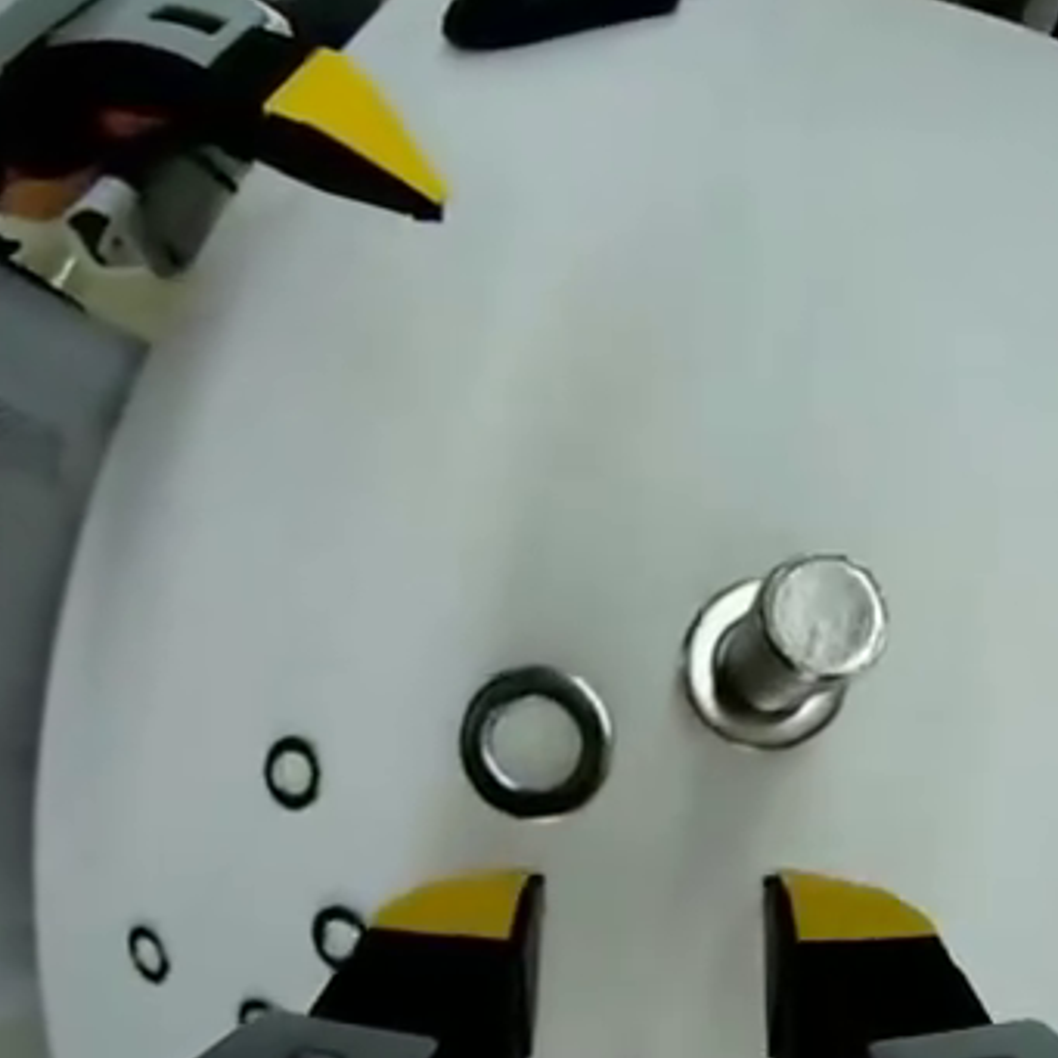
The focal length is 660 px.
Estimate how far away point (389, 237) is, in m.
0.19
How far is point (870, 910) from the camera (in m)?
0.09
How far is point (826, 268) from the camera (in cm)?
17.4
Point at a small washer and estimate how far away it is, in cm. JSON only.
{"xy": [572, 693], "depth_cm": 14.9}
